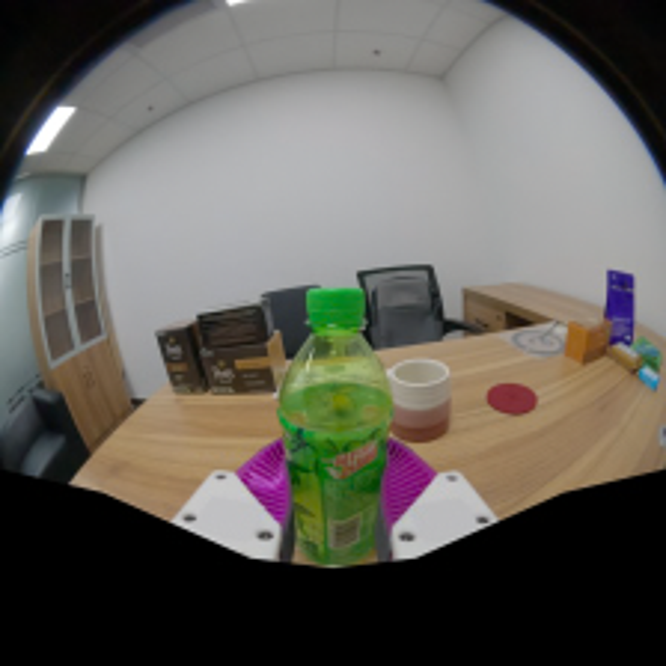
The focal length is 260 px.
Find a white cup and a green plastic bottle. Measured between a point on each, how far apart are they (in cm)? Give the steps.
White cup: at (420, 396), depth ≈ 27.3 cm
Green plastic bottle: at (334, 432), depth ≈ 9.3 cm
Gap across the image ≈ 10.2 cm
Depth gap = 27.3 - 9.3 = 18.0 cm
Distance = √(gap across the image² + depth gap²) = √(10.2² + 18.0²) = 20.7 cm
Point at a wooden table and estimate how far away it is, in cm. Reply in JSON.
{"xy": [536, 426], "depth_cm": 24.3}
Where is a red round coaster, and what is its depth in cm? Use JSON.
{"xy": [512, 396], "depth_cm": 32.0}
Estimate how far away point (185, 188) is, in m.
1.495
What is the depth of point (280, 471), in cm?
10.0
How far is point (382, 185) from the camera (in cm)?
151.9
